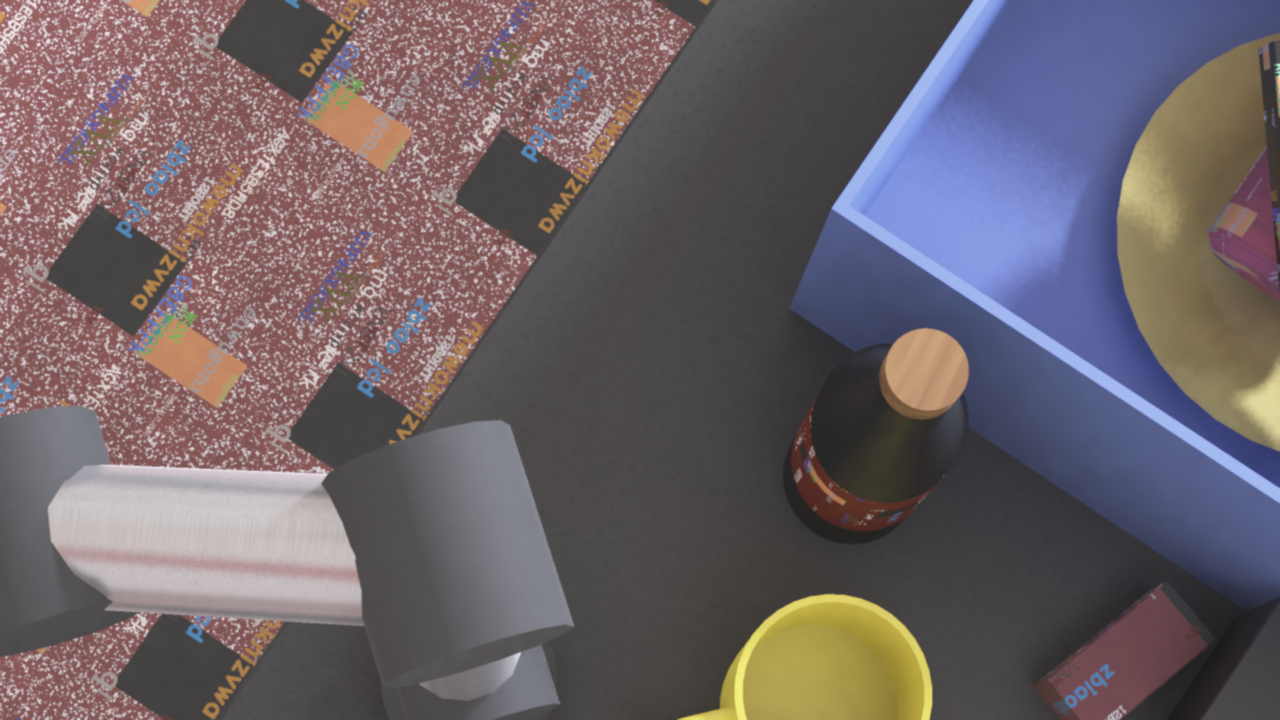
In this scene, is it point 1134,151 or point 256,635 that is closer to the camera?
point 1134,151

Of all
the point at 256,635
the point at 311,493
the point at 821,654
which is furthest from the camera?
the point at 256,635

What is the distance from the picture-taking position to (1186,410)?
1223mm

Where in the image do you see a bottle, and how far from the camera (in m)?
(879,437), 1.041 m

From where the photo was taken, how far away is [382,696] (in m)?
1.15

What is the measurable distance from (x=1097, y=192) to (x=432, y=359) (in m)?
1.00

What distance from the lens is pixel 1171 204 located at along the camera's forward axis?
123.1 centimetres

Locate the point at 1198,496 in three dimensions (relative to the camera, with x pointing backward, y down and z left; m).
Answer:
(-1.102, 0.055, -0.223)

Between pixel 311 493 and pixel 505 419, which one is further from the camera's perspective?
pixel 505 419

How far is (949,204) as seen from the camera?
123.8 centimetres

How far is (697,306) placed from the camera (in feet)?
4.02

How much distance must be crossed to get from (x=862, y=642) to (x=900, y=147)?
21.5 centimetres

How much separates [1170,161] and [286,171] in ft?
3.60

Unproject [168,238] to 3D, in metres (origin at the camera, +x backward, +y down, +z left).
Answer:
(-2.181, -0.096, 0.373)

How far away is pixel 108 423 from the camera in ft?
7.05

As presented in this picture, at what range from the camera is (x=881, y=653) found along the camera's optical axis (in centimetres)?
118.1

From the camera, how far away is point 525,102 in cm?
221.8
